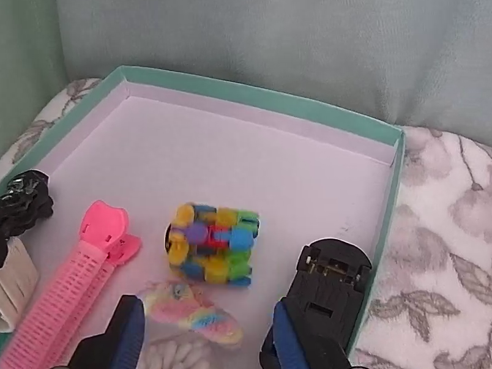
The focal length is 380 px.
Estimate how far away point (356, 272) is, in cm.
16.4
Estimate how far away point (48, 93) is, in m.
0.336
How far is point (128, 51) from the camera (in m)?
0.288
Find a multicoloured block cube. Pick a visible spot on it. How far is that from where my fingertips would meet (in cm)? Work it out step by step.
Where the fingertips would meet: at (207, 308), depth ~ 12.9 cm
Multicoloured block cube: at (214, 243), depth ~ 17.8 cm
Ahead = object depth - fingertip depth = 17.8 - 12.9 = 4.9 cm
Right of the fingertips ~ 0.3 cm
Down from the fingertips ~ -1.8 cm
Distance = sqrt(ahead**2 + right**2 + down**2) = sqrt(4.9**2 + 0.3**2 + (-1.8)**2) = 5.2 cm
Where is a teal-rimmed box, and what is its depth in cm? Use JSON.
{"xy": [391, 216], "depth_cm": 17.6}
